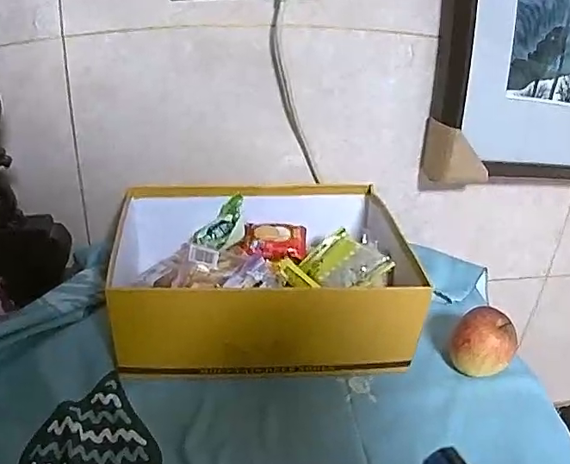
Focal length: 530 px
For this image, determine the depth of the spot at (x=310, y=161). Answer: Close to 71.5 cm.
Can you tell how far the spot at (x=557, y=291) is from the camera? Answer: Approximately 95.8 cm.
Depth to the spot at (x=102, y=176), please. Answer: Close to 66.2 cm.
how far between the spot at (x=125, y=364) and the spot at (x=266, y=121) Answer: I'd say 35.0 cm.
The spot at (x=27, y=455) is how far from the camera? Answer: The depth is 42.8 cm.
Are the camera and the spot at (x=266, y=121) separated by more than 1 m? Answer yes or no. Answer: no
